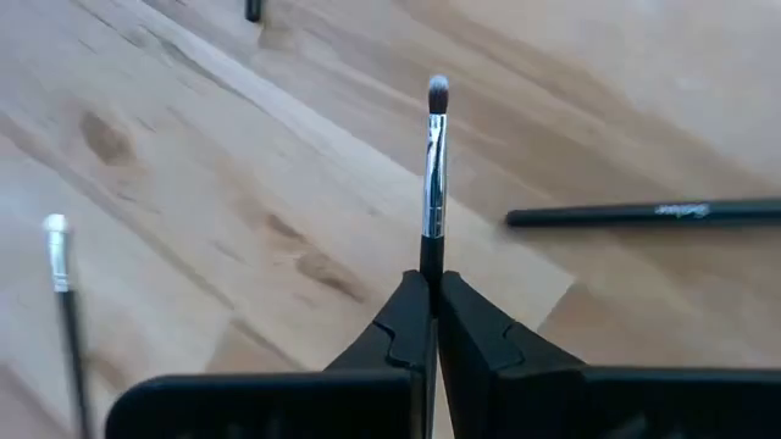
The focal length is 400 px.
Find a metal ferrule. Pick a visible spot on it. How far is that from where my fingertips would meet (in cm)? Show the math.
Where the fingertips would meet: at (437, 287), depth ≈ 10.9 cm
Metal ferrule: at (57, 250), depth ≈ 20.0 cm
Forward = object depth − fingertip depth = 20.0 − 10.9 = 9.1 cm
Right of the fingertips ≈ -18.5 cm
Down from the fingertips ≈ -0.3 cm
Distance = √(forward² + right² + down²) = √(9.1² + (-18.5)² + (-0.3)²) = 20.6 cm
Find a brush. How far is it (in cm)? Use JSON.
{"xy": [55, 224], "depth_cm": 19.8}
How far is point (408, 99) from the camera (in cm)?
13.4
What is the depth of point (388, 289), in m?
0.144
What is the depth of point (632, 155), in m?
0.115
